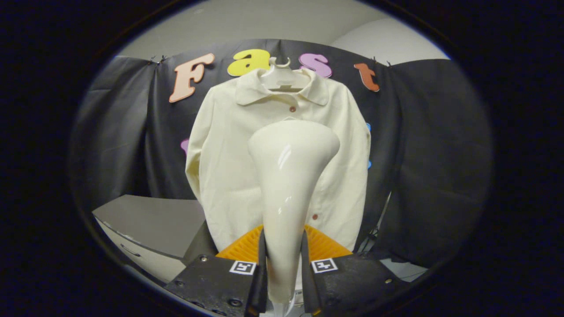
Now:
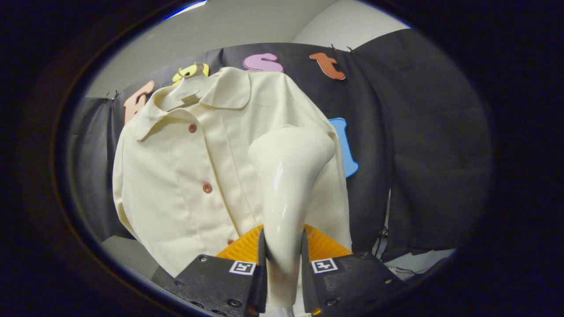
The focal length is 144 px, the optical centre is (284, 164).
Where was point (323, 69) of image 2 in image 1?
[362, 79]
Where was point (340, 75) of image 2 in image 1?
[375, 87]
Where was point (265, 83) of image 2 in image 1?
[336, 91]
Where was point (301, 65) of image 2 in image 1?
[346, 72]
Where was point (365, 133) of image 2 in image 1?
[382, 140]
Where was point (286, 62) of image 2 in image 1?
[334, 67]
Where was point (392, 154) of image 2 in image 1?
[399, 163]
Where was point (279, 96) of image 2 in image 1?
[343, 103]
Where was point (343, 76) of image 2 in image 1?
[377, 89]
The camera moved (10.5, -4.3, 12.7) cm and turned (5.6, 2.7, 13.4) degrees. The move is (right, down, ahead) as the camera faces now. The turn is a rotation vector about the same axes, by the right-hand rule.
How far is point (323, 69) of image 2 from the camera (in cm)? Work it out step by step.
In image 1: (362, 79)
Lens distortion: too large to triangulate
Depth ≈ 61.8 cm
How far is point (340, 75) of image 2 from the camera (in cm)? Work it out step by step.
In image 1: (375, 87)
Lens distortion: too large to triangulate
Depth ≈ 64.3 cm
